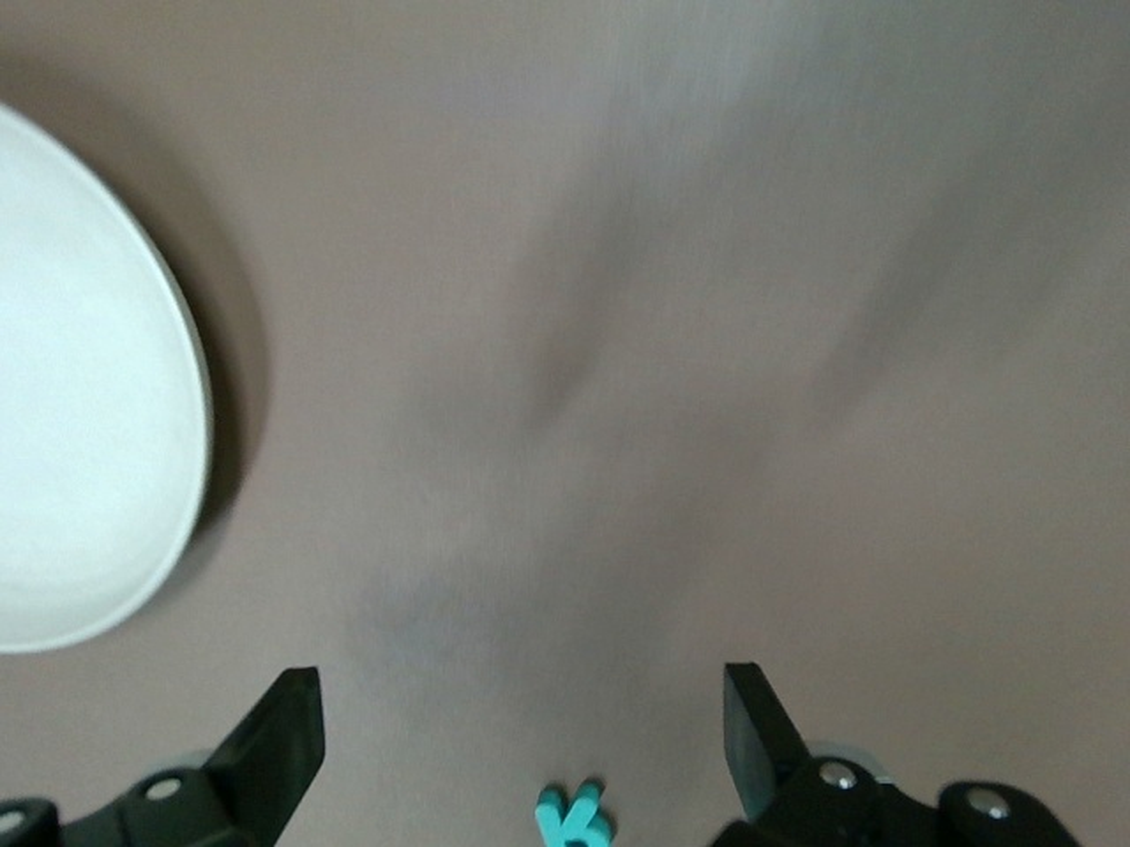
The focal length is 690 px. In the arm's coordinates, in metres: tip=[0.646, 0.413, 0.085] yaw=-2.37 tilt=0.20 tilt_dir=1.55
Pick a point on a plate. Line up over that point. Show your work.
Plate: at (103, 374)
Going straight down, the gripper lands at: (568, 533)
Gap right in the image ~ -0.167 m
Gap up in the image ~ 0.058 m
Image right, in the arm's axes = (cos(yaw), sin(yaw)) = (cos(-2.37), sin(-2.37)) = (-0.717, -0.697)
Image up, in the arm's axes = (-sin(yaw), cos(yaw)) = (0.697, -0.717)
Move = gap right * image right + gap up * image up = -0.167 * (-0.717, -0.697) + 0.058 * (0.697, -0.717) = (0.160, 0.075) m
Target = tip + move = (0.646, 0.413) + (0.160, 0.075) = (0.806, 0.488) m
Length of the move = sqrt(0.160**2 + 0.075**2) = 0.177 m
Lined up to begin with (within 0.02 m)? 0.177 >= 0.02, so no
